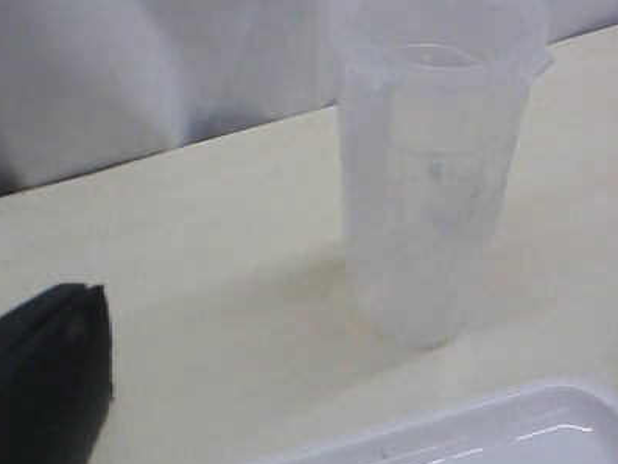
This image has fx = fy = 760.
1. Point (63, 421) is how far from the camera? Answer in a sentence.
Its depth is about 3.7 inches.
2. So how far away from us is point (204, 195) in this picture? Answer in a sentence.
Its depth is about 17.8 inches.
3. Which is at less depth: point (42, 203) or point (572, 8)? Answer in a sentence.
Point (42, 203) is closer.
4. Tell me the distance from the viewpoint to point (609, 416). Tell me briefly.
Looks like 13.1 inches.
